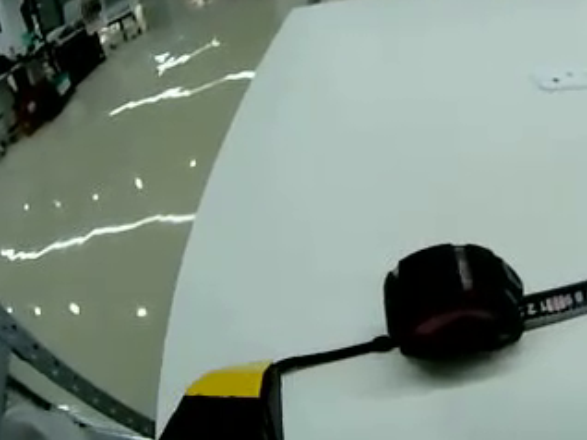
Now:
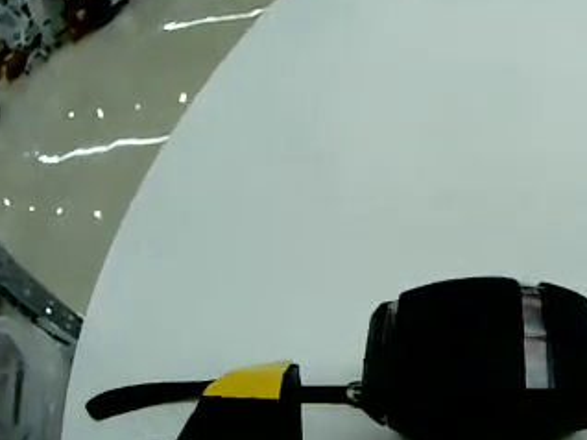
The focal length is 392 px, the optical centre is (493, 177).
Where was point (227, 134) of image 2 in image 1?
[244, 201]
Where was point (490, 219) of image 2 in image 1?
[441, 228]
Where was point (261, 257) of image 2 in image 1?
[295, 278]
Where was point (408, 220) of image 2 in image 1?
[389, 238]
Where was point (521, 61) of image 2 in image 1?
[448, 117]
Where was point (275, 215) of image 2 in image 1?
[299, 250]
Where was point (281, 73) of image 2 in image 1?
[272, 151]
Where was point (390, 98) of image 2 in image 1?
[359, 160]
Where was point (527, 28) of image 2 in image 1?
[449, 88]
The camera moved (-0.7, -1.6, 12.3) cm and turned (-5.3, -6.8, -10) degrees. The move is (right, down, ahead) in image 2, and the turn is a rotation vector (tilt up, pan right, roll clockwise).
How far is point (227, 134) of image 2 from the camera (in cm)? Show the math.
Same point in image 1: (244, 201)
Lens distortion: too large to triangulate
Depth by eye ≈ 25.2 cm
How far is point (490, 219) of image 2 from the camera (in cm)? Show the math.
Same point in image 1: (441, 228)
Lens distortion: small
Without the rotation = (441, 228) rotated by (5.3, 6.8, 10) degrees = (483, 186)
Shift in y = 186 - 219 = -33 px
Pixels from centre = 186 - 177 = 9 px
Depth = (focal length · move down - pixels from centre · move ahead) / shift = (392 · (-1.6) - 9 · 12.3) / (-33) = (-627.2 - 110.7) / (-33) = -737.9 / (-33) = 22.4 cm
